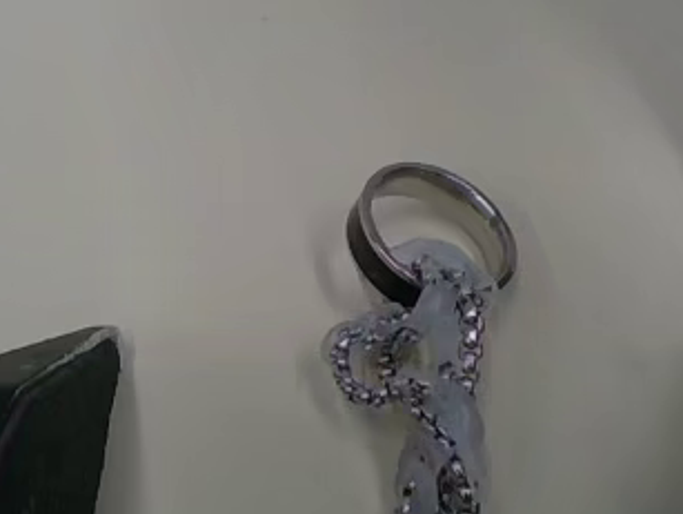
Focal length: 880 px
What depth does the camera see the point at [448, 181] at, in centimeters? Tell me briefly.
Seen from the camera, the point at [448, 181] lies at a depth of 12.1cm.
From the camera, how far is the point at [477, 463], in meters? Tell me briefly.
The camera sees the point at [477, 463] at a depth of 0.097m.
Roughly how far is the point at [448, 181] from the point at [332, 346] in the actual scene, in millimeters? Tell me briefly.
distance from the point at [448, 181] to the point at [332, 346] is roughly 29mm
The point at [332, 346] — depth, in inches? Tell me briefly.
Along the camera's viewing axis, the point at [332, 346] is 4.3in out.
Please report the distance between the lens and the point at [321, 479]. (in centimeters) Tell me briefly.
The point at [321, 479] lies at roughly 10.0cm from the camera.
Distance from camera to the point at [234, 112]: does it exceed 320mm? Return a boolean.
False
